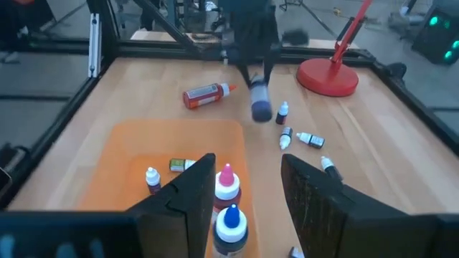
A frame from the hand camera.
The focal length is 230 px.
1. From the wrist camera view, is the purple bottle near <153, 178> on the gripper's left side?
Yes.
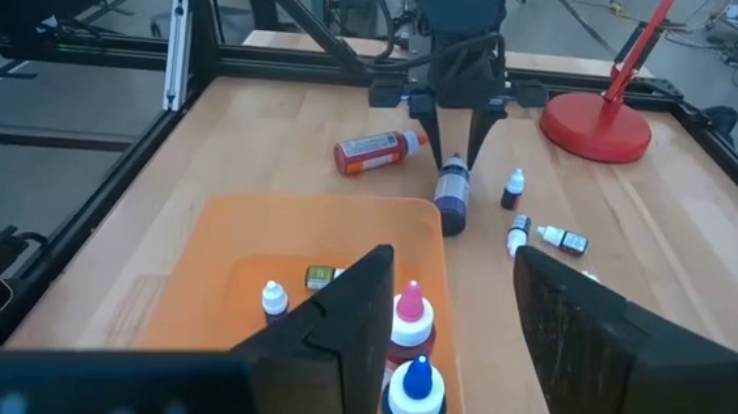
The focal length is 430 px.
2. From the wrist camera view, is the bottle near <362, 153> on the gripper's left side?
Yes.
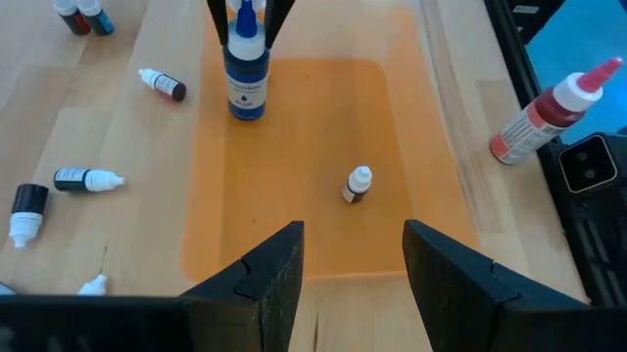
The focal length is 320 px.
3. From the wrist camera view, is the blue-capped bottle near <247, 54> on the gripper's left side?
Yes.
